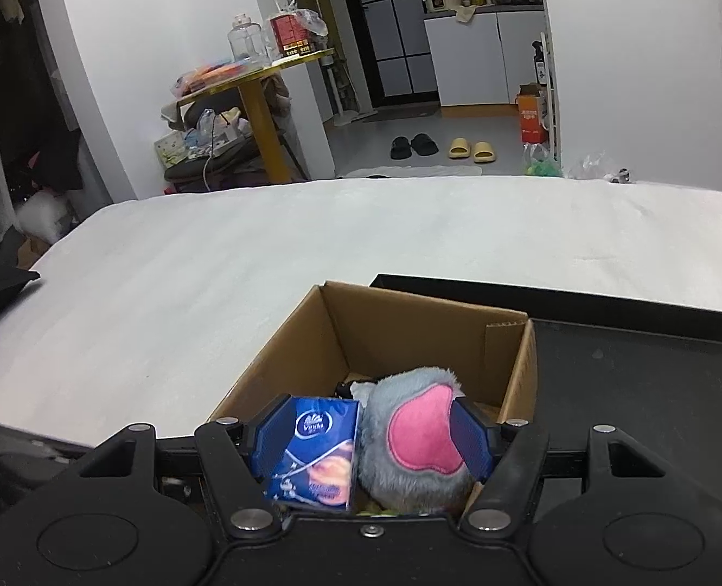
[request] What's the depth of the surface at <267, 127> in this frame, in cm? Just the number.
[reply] 109.3
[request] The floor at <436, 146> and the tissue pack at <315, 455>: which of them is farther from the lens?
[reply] floor
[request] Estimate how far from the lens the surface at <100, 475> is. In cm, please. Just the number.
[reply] 7.3
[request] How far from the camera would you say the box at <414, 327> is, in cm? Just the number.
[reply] 25.0
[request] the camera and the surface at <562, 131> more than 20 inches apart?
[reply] Yep.
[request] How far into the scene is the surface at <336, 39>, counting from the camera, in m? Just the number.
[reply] 2.578
